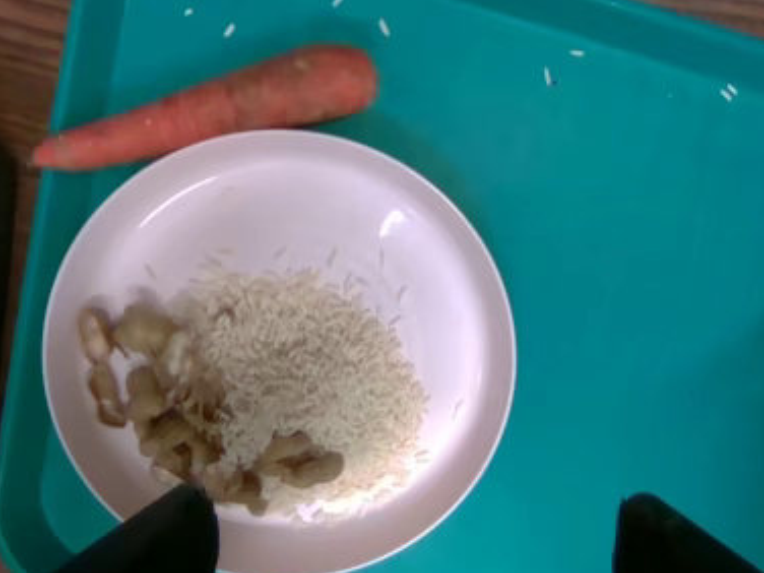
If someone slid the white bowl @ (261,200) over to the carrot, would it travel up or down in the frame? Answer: Up.
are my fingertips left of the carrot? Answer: No.
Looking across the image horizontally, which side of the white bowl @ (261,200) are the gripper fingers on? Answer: Right.
